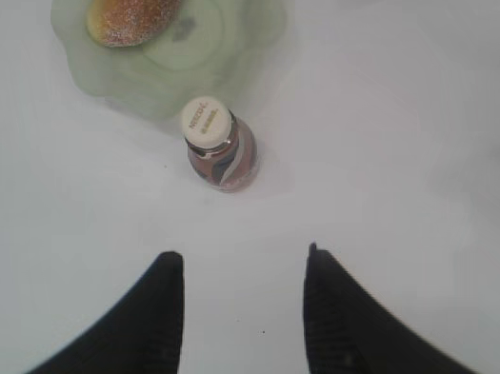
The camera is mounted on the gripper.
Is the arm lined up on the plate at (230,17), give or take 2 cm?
nope
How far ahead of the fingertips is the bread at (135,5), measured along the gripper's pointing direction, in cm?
I'd say 34.9 cm.
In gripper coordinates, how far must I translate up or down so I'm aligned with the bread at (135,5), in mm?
Go 52 mm up.
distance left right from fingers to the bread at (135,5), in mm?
94 mm to the left, roughly.
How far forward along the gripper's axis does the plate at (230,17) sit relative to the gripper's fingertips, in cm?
Looks like 39.8 cm.
